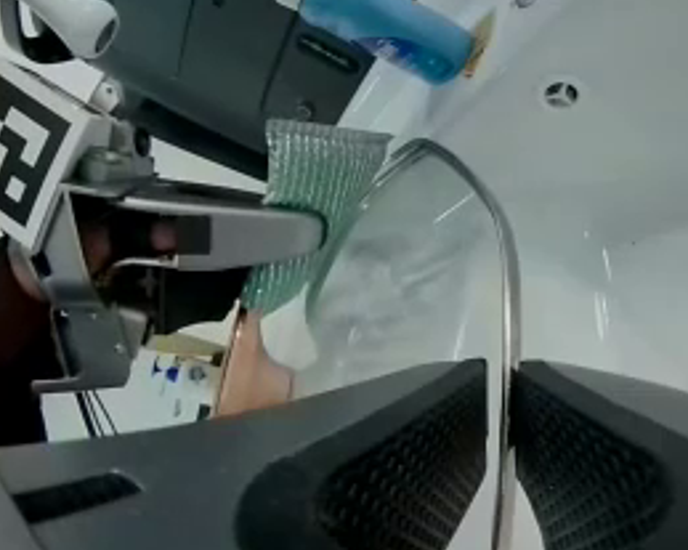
Which is nearer to us in this shot, point x=189, y=89 or point x=192, y=399?
1: point x=192, y=399
2: point x=189, y=89

2

Farther one, point x=296, y=118 or point x=521, y=197?
1: point x=521, y=197
2: point x=296, y=118

2

Which has the larger distance to the camera, point x=229, y=104 or point x=173, y=383?
1: point x=173, y=383
2: point x=229, y=104

1

Taking depth into account, what's the distance between point x=189, y=89 and point x=155, y=248?
1: 46.9 centimetres
2: 314.0 centimetres
3: 88.4 centimetres
4: 166.6 centimetres

1

I want to know how far point x=155, y=248 is from the camera.
1: 21.6 centimetres
2: 38.1 centimetres

1

need distance point x=229, y=104 to point x=296, y=118
1: 10.4 centimetres
2: 5.5 centimetres

1

